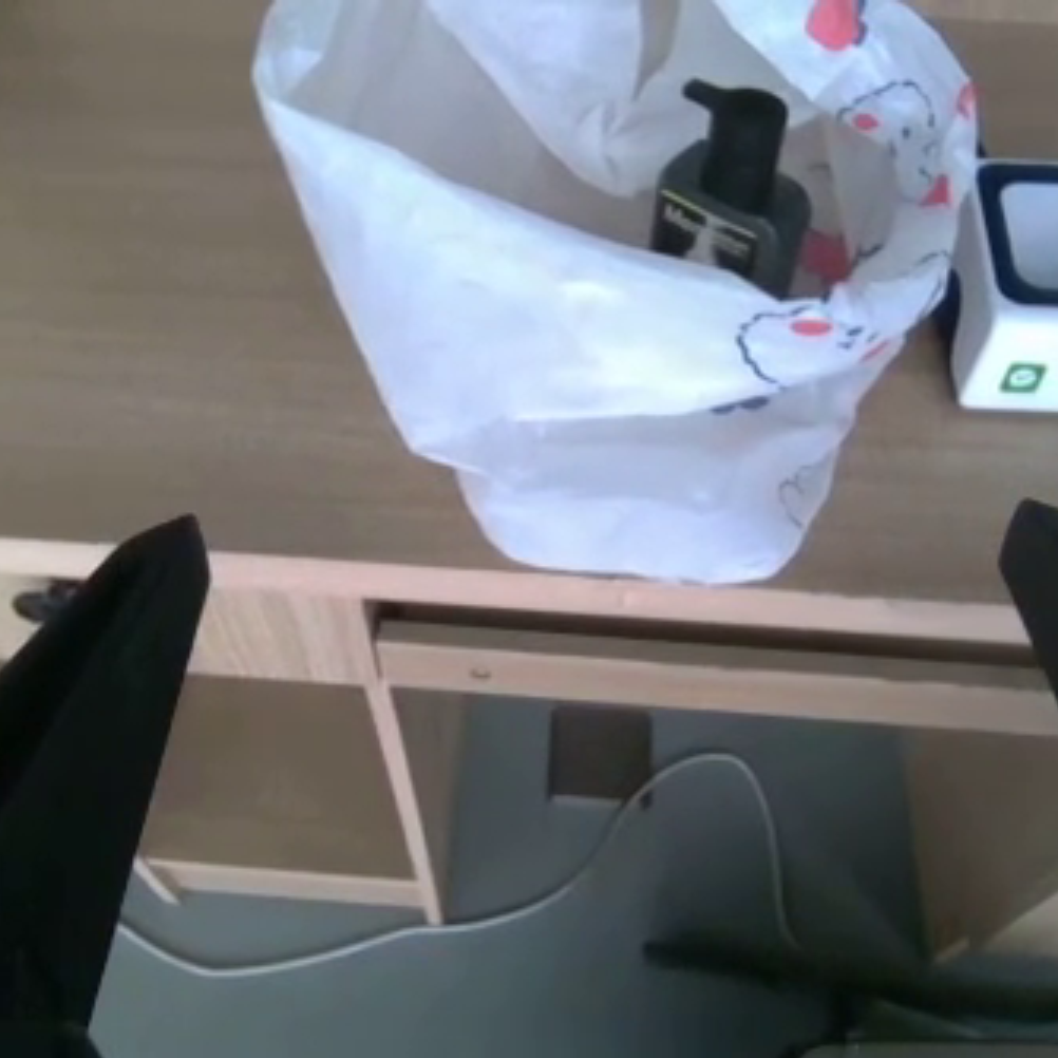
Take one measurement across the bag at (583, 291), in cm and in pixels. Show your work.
Actual size ≈ 22.0 cm
Edges: (337, 291), (939, 291)
Size in pixels = 939 - 337 = 602 px
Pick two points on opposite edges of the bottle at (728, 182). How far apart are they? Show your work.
Actual size ≈ 6.3 cm
Edges: (666, 167), (807, 202)
Size in pixels = √((807 - 666)² + (202 - 167)²) = 145 px
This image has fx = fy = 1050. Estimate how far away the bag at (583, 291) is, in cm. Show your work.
Distance from the camera = focal length · actual size / size in pixels = 1050 · 22.0 / 602 = 38.4 cm
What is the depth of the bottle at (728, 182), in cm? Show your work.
Distance from the camera = focal length · actual size / size in pixels = 1050 · 6.3 / 145 = 45.6 cm
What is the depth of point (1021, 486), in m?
0.492
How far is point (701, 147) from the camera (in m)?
0.462
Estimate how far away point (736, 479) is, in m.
0.422
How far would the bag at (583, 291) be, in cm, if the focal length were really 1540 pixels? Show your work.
Distance from the camera = focal length · actual size / size in pixels = 1540 · 22.0 / 602 = 56.3 cm
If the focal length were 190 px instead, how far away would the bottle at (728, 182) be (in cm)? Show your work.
Distance from the camera = focal length · actual size / size in pixels = 190 · 6.3 / 145 = 8.3 cm
